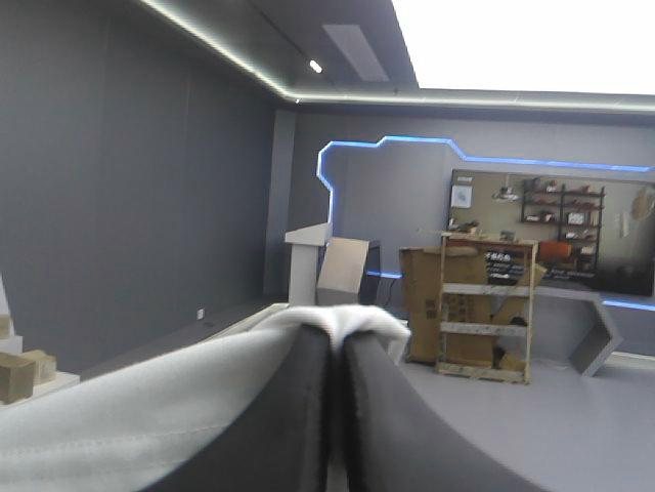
Question: What distance is the spot at pixel (380, 384) from the camera at? I need it in mm. No need to be exact. Digits only.
Answer: 88

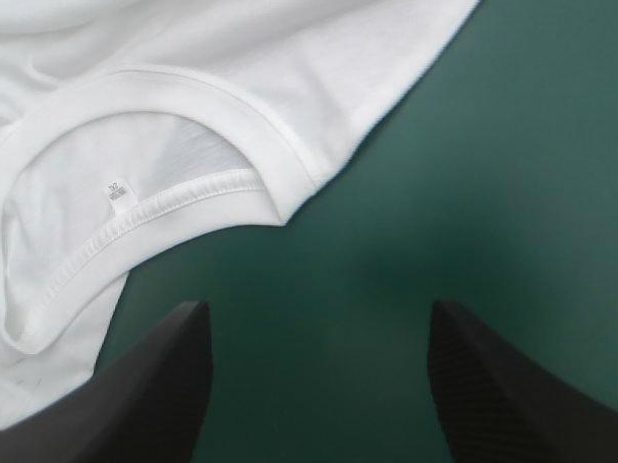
Question: What distance is the spot at pixel (12, 141) from the camera at? I need it in mm. No need to be exact. Digits only.
Answer: 250

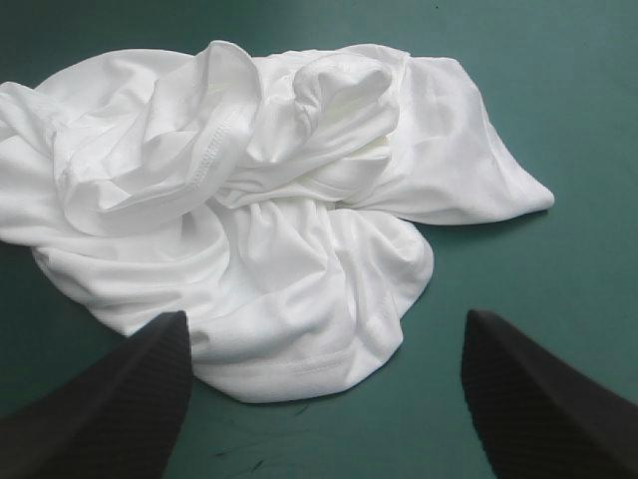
Question: What distance is the spot at pixel (406, 308) from the camera at? I need it in mm. No need to be exact. Digits only.
Answer: 286

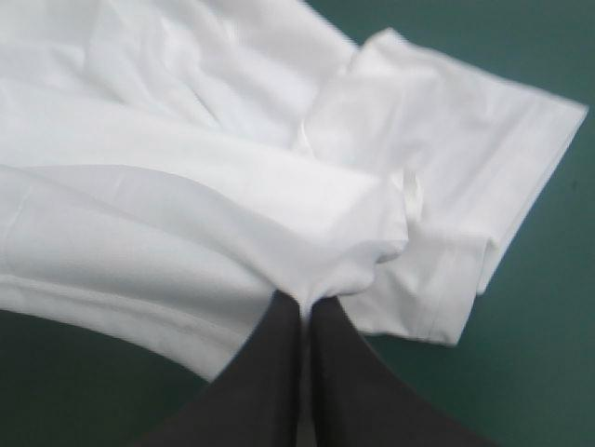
Question: What distance is the spot at pixel (443, 366) from the camera at? I need it in mm. No need to be exact. Digits only.
Answer: 261

